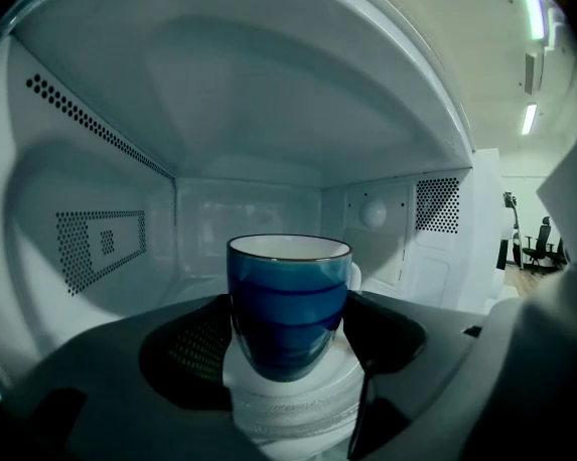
**So how far away from us is point (x=337, y=162) in this picture (millimeters)?**
approx. 159 mm

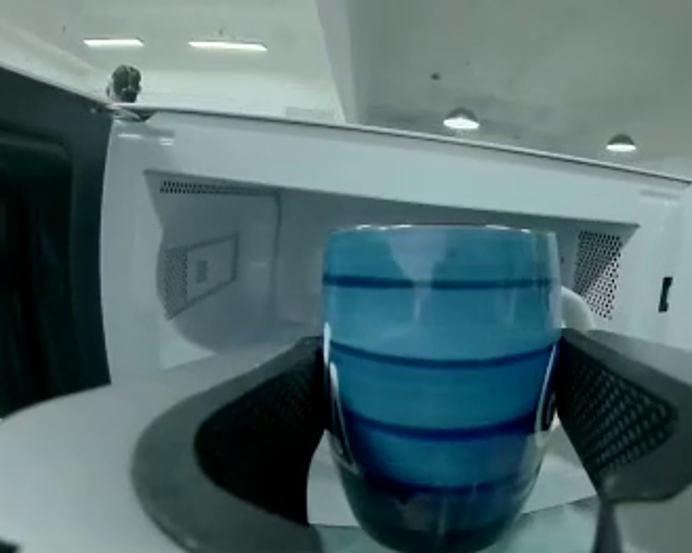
**So how far away from us is point (x=423, y=278) in this picture (millimeters)?**
approx. 71 mm

